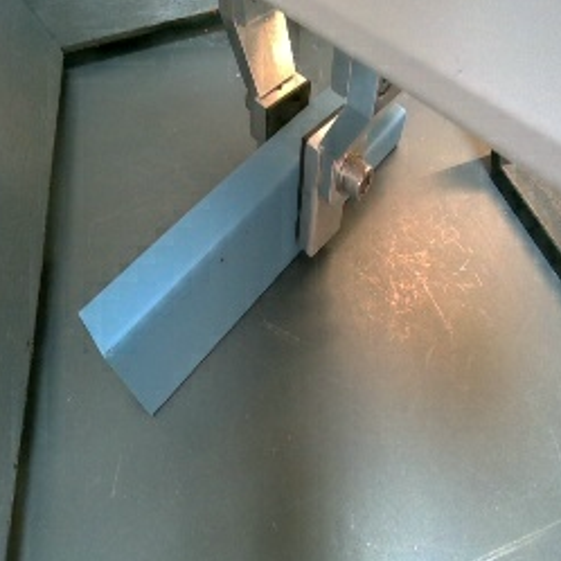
which farther the point at (393, 318) vs the point at (449, 165): The point at (449, 165)
the point at (314, 172) depth value: 5 inches
the point at (176, 417) depth: 5 inches
range to the point at (77, 447): 5 inches
the point at (125, 278) depth estimate: 4 inches
measured depth of the point at (95, 537): 4 inches
the point at (393, 318) / the point at (314, 172) distance: 2 inches
